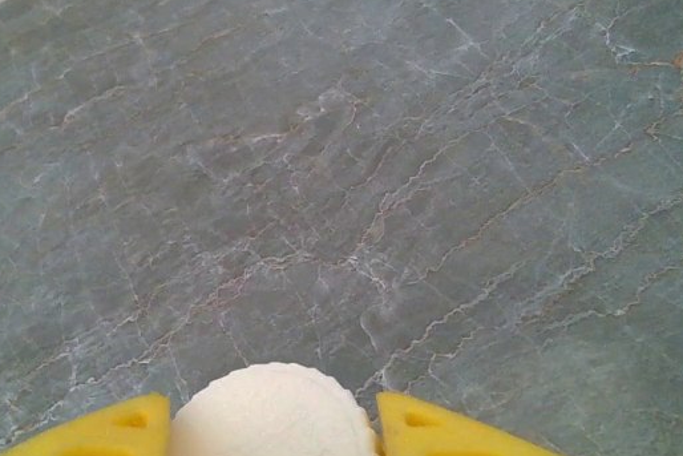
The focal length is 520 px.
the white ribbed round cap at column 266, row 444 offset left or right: 0.3 cm left
